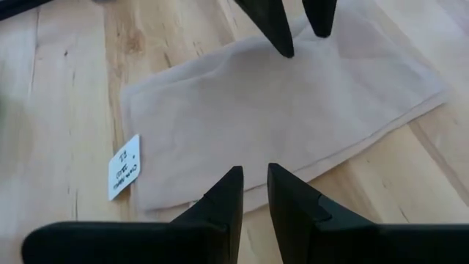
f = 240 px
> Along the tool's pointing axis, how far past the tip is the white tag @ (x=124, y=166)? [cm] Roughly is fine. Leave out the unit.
8
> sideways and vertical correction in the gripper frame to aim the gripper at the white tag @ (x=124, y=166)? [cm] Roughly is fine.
left: 10, down: 4
